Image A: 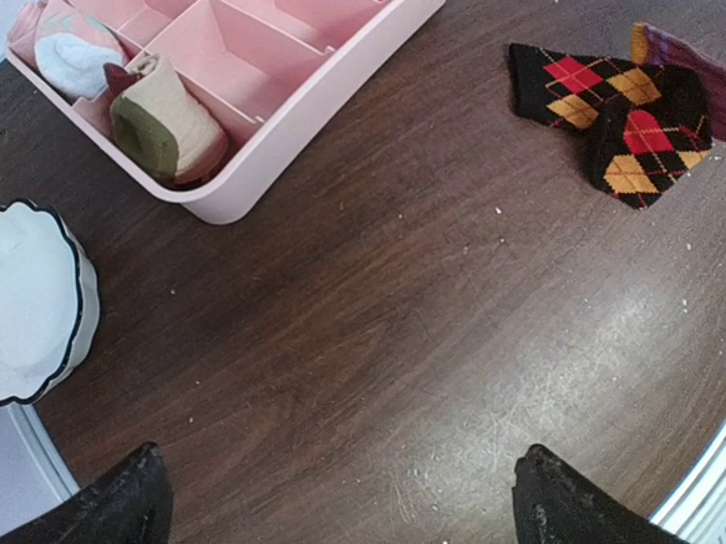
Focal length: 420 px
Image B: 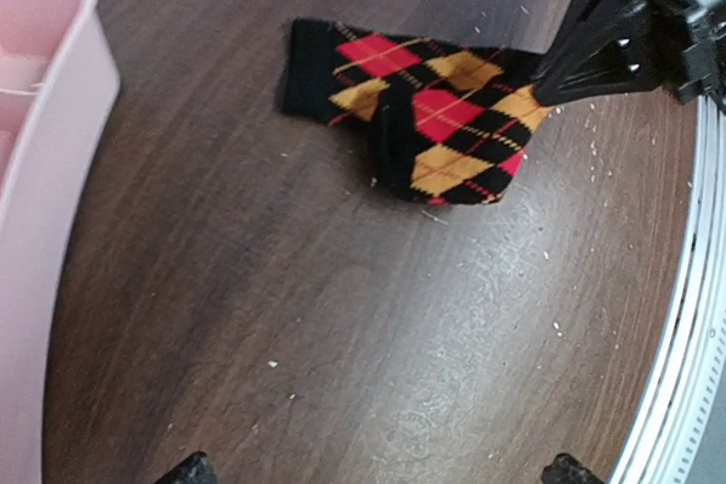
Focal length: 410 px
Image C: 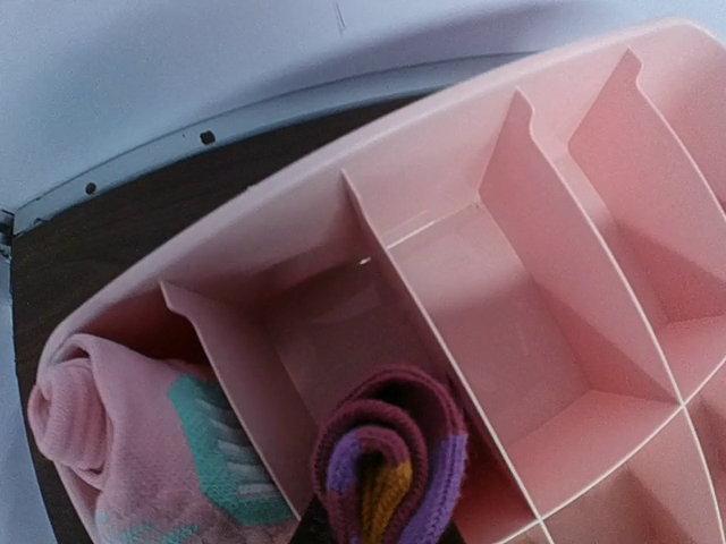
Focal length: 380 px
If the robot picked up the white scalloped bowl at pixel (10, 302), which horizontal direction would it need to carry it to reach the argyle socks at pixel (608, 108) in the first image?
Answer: Right.
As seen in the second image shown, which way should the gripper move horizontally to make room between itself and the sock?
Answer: Left.
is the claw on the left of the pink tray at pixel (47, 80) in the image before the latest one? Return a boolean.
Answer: False
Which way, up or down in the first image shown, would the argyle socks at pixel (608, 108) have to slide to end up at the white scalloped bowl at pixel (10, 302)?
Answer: Down.
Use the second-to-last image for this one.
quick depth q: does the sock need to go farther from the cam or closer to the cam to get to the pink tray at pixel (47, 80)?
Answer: Closer.
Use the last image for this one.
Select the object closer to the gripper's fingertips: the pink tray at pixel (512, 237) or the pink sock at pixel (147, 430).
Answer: The pink sock.
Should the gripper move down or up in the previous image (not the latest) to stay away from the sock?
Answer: Down.
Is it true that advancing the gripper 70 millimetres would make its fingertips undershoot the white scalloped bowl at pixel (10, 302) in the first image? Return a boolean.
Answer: True
